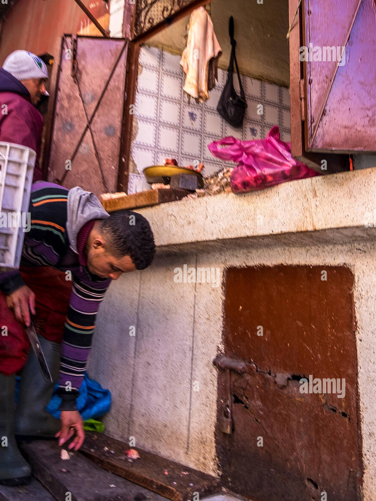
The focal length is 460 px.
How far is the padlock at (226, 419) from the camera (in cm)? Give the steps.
Edge pixels: (226, 405), (226, 433)
Physical size ≈ 17.7 cm
Size in pixels = 433 - 405 = 28 px
Depth = focal length * physical size / size in pixels = 460 * 17.7 / 28 = 290.8 cm
